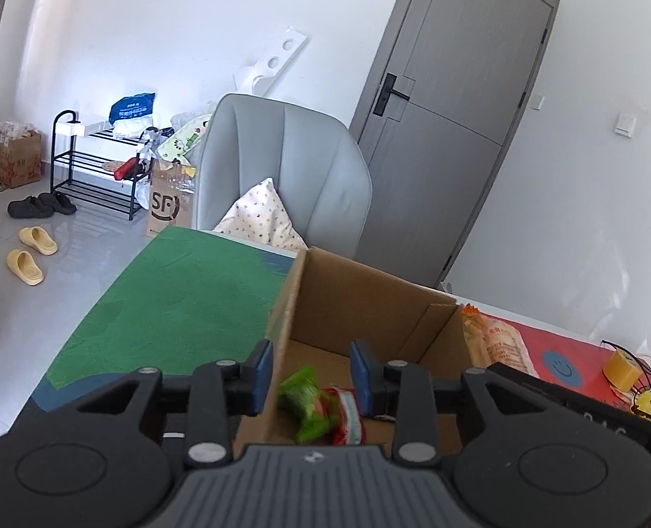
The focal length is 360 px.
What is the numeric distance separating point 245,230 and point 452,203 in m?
1.52

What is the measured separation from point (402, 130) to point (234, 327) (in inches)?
66.48

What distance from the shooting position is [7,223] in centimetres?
130.9

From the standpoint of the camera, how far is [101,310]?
0.28 m

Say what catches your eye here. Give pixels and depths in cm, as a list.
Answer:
- brown cardboard box [356, 292]: 30.9 cm
- green snack packet [306, 400]: 24.8 cm

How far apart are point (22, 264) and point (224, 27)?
1.49 meters

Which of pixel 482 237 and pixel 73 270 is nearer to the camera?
pixel 73 270

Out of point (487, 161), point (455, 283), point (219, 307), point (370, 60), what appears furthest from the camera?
point (455, 283)

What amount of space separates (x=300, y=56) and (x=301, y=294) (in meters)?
1.65

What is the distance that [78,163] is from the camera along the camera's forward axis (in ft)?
5.80

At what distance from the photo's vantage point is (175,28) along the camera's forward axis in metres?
1.47

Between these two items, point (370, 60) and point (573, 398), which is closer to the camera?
point (573, 398)

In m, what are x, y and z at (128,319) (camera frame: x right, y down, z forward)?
(-0.180, 0.051, 0.291)

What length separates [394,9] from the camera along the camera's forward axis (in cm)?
144.7

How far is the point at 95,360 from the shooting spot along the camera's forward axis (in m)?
0.24

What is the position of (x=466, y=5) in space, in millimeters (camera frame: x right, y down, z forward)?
(755, -1353, 1409)

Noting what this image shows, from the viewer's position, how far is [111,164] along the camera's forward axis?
1.74 m

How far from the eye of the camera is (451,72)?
1.60m
